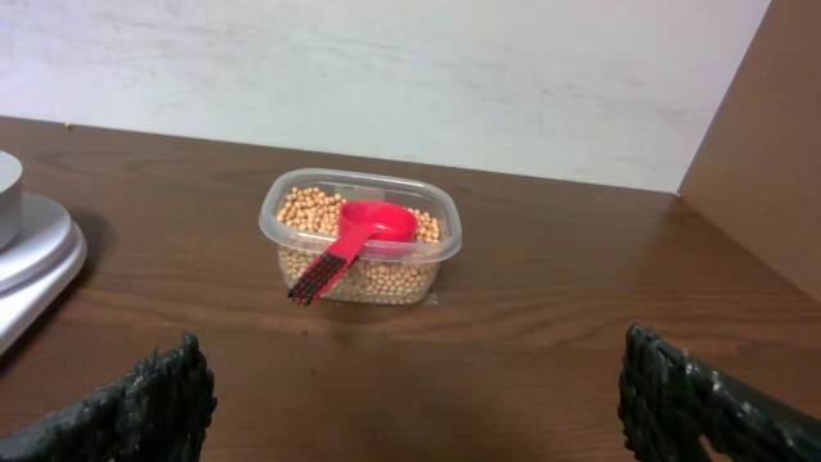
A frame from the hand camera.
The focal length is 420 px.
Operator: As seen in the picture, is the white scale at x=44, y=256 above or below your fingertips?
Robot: above
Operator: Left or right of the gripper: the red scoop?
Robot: left
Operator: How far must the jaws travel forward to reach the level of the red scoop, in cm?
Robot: 26.0 cm
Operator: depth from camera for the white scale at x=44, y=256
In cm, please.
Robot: 28.8 cm
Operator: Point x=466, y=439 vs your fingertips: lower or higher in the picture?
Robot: lower
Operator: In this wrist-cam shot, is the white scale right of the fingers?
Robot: no
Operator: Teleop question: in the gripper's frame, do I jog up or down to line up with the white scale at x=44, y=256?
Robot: down
